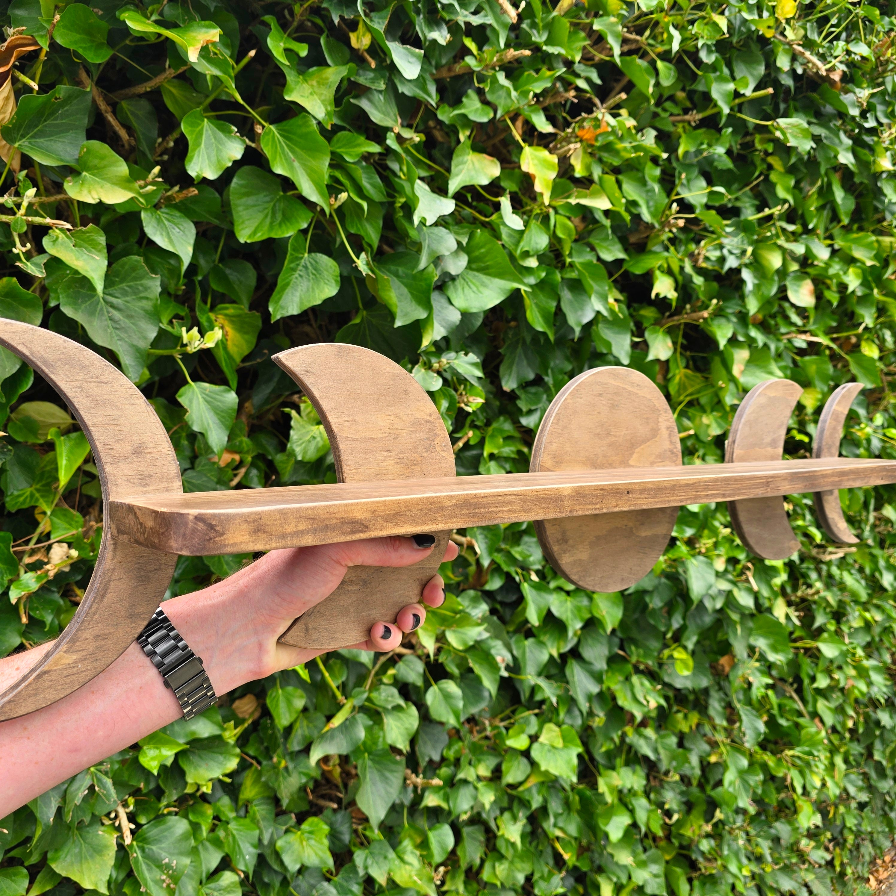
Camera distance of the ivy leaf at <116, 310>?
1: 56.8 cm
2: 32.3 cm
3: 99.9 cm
1: 56.8 cm
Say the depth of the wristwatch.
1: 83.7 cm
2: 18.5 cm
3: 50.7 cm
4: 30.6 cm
3: 50.7 cm
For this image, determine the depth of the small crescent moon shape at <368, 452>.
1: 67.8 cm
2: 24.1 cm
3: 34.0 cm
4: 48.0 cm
4: 48.0 cm
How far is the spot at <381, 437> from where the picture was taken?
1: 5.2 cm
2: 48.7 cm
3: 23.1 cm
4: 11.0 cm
2: 48.7 cm
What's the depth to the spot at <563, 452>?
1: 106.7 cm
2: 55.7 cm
2: 55.7 cm
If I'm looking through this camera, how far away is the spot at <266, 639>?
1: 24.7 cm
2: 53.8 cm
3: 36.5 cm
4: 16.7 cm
2: 53.8 cm
